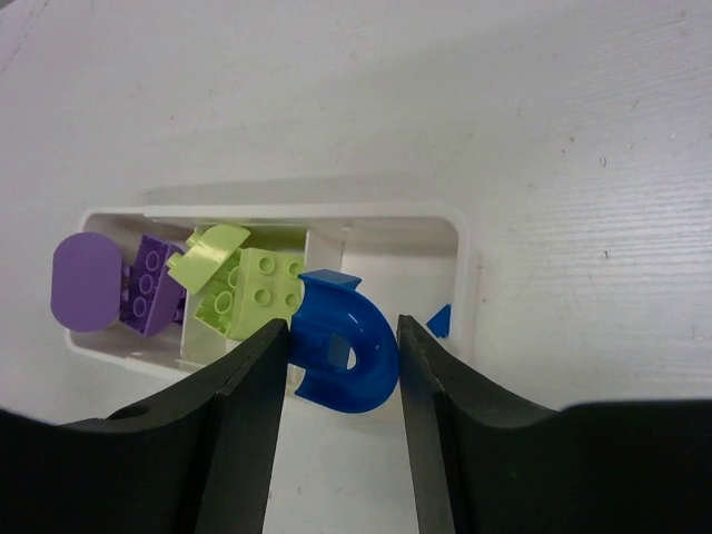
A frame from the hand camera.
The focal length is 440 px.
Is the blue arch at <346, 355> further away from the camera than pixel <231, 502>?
yes
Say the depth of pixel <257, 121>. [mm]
313 millimetres
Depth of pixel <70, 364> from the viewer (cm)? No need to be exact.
39 centimetres
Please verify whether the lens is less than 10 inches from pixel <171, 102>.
no
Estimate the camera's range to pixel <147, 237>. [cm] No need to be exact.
29 centimetres
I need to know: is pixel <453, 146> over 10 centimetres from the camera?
yes
